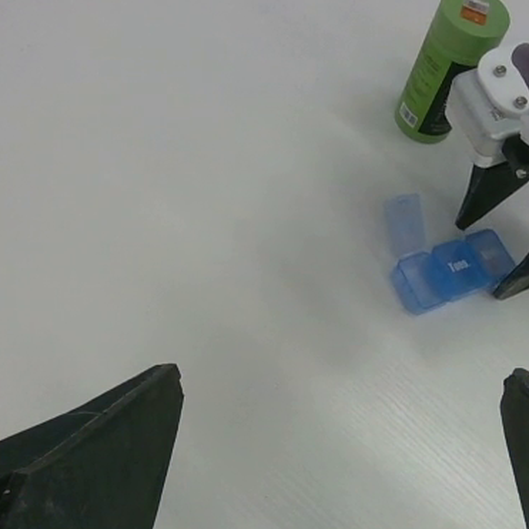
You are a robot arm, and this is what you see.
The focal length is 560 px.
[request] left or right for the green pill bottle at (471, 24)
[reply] right
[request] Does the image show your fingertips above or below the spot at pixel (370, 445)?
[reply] above
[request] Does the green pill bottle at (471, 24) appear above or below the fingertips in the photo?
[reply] above
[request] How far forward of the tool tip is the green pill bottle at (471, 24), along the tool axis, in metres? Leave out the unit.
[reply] 0.300
